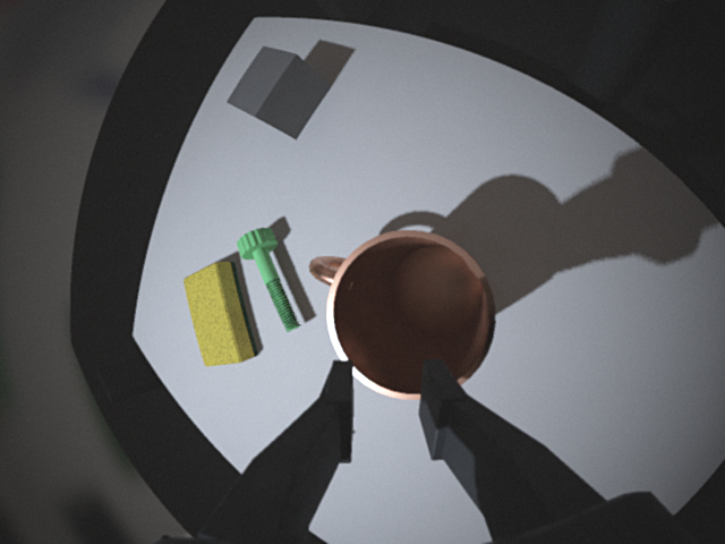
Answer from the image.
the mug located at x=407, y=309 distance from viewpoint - 238 mm.
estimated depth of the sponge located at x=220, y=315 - 286 mm.
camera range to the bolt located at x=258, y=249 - 266 mm.
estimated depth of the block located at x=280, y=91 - 216 mm.
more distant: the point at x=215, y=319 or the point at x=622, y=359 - The point at x=215, y=319.
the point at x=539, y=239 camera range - 198 mm.
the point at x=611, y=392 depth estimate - 174 mm.
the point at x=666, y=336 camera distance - 152 mm.
